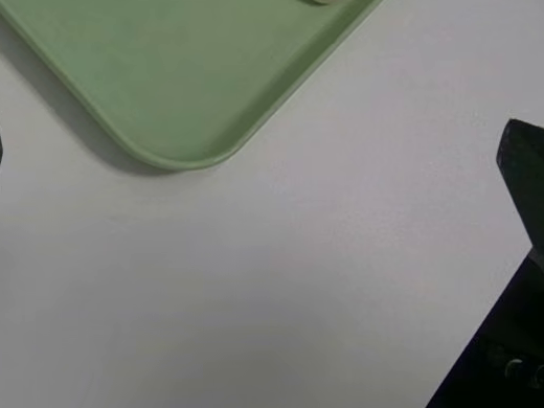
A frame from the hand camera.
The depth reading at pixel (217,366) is 25.6 centimetres.
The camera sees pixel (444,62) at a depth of 32.0 centimetres.
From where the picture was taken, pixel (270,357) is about 26.7 centimetres away.
